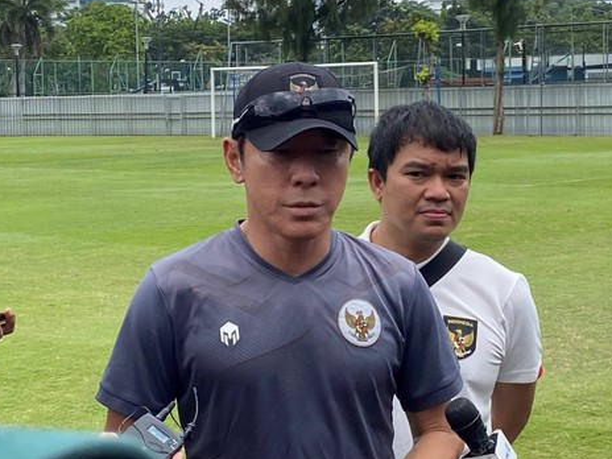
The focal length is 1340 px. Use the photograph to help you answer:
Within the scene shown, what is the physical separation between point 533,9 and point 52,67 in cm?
2252

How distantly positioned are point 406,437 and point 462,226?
46.2ft

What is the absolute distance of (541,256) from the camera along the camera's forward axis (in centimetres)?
1419

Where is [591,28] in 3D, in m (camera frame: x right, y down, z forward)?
(10.23, -7.20, 47.94)

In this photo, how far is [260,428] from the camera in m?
2.60

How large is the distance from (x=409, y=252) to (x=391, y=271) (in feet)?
3.46

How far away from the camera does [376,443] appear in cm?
269

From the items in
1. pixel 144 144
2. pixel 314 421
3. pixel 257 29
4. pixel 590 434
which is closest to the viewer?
pixel 314 421

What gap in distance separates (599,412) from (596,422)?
25 centimetres

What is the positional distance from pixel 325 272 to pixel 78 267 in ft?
38.1

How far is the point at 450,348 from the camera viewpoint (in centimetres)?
284

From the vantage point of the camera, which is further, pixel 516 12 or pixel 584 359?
pixel 516 12

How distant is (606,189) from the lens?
22432 mm

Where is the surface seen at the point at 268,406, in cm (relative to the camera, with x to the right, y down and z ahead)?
(-7, 34, 259)

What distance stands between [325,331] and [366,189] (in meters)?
21.1

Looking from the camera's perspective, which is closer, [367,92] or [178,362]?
[178,362]

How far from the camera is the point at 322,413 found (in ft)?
8.49

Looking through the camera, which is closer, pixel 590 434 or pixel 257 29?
pixel 590 434

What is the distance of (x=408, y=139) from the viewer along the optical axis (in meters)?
3.81

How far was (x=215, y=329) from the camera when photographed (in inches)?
103

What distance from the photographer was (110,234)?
17.1 metres

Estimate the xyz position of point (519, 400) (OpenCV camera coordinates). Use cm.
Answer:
(61, 49, 386)

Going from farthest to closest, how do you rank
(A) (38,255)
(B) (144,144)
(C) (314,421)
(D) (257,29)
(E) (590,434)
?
(D) (257,29) → (B) (144,144) → (A) (38,255) → (E) (590,434) → (C) (314,421)
